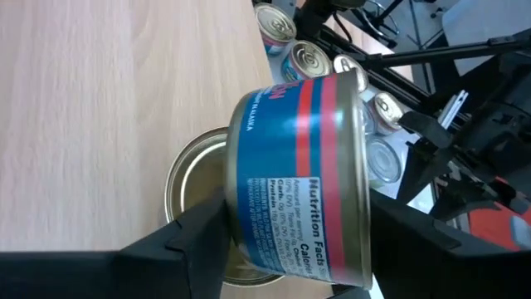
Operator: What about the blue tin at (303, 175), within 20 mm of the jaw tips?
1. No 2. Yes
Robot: 1. No
